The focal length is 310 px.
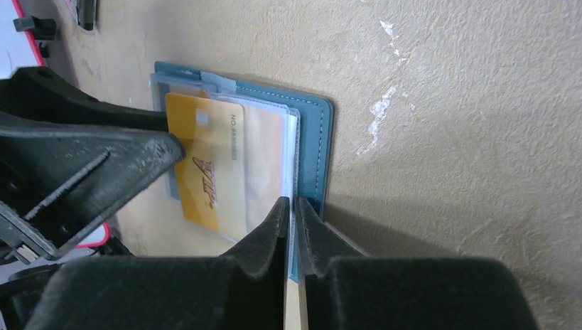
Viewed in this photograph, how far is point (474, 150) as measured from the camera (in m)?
0.093

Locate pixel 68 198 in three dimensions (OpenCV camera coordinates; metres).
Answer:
(-0.113, 0.017, 0.156)

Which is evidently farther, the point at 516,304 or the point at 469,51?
the point at 469,51

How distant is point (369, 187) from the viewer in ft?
0.406

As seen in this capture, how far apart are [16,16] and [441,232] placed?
508 mm

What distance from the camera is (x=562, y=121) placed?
7.7 cm

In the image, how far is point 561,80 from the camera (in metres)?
0.075

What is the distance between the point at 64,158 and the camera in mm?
148

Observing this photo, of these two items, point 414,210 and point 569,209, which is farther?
point 414,210

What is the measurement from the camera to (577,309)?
8.4 cm

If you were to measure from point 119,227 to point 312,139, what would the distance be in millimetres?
432

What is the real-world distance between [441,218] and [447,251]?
1.2 cm

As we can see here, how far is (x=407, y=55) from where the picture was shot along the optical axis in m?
0.100

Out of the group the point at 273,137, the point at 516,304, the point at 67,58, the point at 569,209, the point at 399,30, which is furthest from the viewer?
the point at 67,58

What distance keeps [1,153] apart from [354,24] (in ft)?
0.564

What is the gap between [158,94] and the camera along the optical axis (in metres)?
0.218

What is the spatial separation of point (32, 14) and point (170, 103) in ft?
1.235

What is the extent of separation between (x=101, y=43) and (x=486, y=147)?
0.347m

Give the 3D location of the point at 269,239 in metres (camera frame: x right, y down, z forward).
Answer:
(-0.006, 0.022, 0.092)

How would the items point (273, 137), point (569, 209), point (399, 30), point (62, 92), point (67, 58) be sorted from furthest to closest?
1. point (67, 58)
2. point (62, 92)
3. point (273, 137)
4. point (399, 30)
5. point (569, 209)

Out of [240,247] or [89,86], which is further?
[89,86]

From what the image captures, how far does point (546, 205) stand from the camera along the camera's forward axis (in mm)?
83

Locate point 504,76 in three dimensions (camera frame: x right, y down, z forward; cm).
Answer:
(5.8, -2.4, 8.3)
